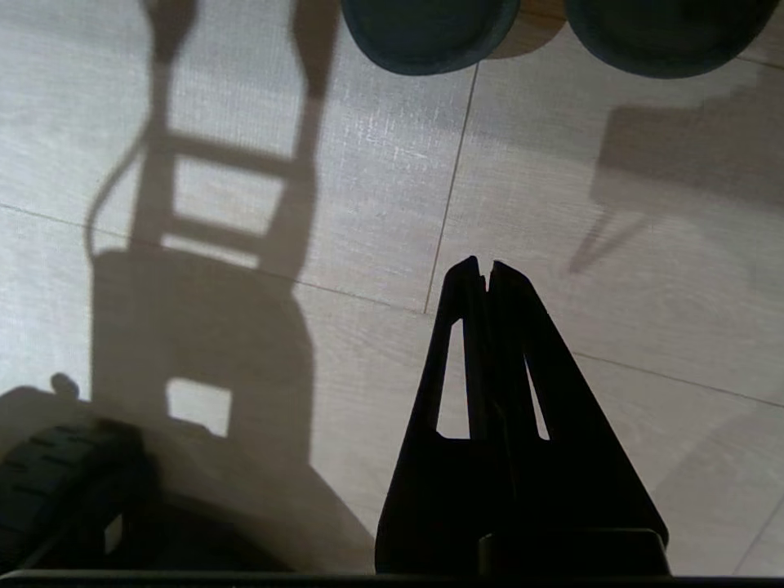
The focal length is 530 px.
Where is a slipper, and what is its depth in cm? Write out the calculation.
Pixel: (658, 37)
Edges: (580, 39), (752, 39)
Size in the image = 752 − 580 = 172 px
Real size ≈ 5.9 cm
Depth = focal length × real size ÷ size in the image = 530 × 5.9 ÷ 172 = 18.2 cm
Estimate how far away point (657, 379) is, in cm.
35.8
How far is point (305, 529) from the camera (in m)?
0.473
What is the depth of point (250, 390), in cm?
42.1
